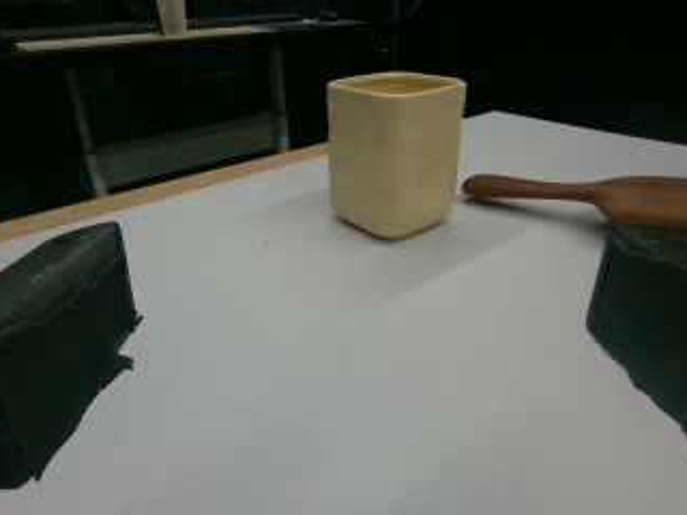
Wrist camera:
### Need depth of point <396, 284> from the camera. (Unit: centimeters)
30.7cm

### what is distance of point <235, 318> to the camera
(Unit: centimeters)
27.6cm

### Please report the distance between the lens and point <303, 114>. (Unit: centimeters)
201.8cm

